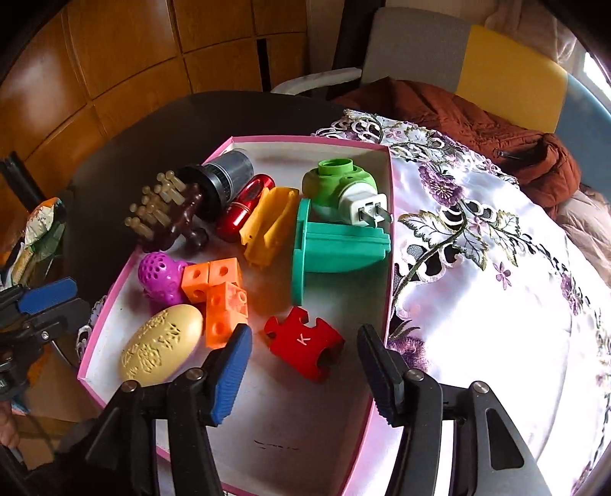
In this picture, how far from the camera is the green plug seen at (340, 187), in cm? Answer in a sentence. The z-distance from the camera to the green plug seen at (340, 187) is 15.0 cm.
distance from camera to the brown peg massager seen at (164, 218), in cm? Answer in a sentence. The distance between the lens and the brown peg massager seen at (164, 218) is 13.3 cm.
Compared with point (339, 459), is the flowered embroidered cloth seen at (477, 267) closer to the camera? No.
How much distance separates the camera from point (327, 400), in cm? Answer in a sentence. The distance from the camera to point (327, 400) is 12.1 cm.
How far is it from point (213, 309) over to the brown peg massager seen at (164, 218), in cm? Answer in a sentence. The real-world distance between point (213, 309) and the brown peg massager seen at (164, 218) is approximately 6.8 cm.
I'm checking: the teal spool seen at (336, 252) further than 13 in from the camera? No.
